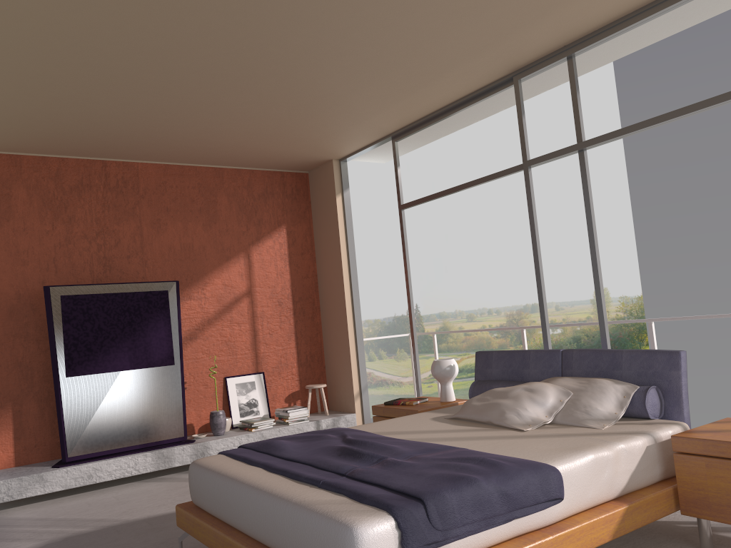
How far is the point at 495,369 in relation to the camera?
4.79 m

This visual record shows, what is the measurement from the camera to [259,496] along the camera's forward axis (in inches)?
112

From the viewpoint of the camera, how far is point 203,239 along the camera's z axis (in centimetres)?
689

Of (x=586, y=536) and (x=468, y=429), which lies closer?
(x=586, y=536)

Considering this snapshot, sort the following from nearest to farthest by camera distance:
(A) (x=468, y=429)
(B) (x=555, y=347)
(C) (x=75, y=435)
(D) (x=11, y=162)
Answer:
(A) (x=468, y=429) → (C) (x=75, y=435) → (D) (x=11, y=162) → (B) (x=555, y=347)

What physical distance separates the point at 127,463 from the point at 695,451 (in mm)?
4612

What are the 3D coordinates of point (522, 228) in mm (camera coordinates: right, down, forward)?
(5901, -1699, 23734)

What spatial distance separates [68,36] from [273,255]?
3.78m

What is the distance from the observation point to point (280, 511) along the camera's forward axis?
2.65 m

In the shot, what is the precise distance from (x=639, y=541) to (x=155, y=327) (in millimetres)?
4520

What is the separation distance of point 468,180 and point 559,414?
2097cm

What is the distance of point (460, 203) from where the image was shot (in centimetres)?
2402

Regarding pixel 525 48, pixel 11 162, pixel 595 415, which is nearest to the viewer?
pixel 595 415

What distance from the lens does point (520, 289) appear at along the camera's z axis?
23582 mm

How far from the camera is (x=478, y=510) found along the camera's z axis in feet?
8.14

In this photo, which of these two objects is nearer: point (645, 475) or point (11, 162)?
point (645, 475)

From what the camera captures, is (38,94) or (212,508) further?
(38,94)

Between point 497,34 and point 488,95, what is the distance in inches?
40.8

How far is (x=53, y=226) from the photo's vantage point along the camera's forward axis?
6.07 m

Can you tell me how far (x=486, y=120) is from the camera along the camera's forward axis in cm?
2413

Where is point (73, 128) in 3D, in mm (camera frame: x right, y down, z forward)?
(-2520, -1252, 5458)

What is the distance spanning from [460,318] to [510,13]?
2009cm

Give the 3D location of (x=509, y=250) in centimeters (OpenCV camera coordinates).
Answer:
(539, -87, 2372)
